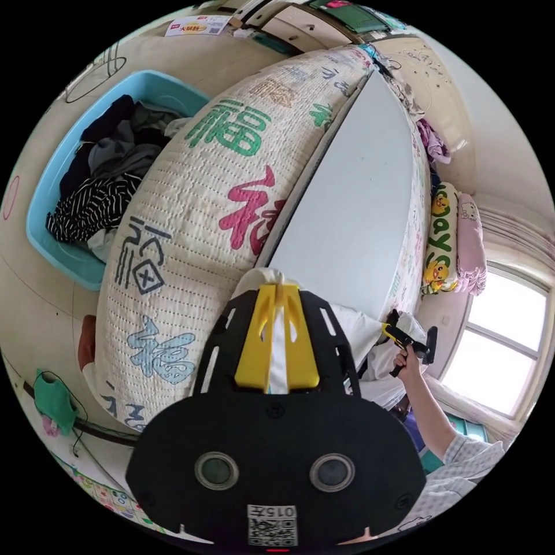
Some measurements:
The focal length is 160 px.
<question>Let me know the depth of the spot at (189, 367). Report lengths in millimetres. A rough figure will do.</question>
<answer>158 mm</answer>
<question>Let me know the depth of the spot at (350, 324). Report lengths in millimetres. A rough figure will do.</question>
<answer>316 mm</answer>
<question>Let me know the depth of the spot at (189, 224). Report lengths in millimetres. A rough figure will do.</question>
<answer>136 mm</answer>
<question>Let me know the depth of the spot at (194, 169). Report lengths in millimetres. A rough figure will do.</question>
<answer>125 mm</answer>
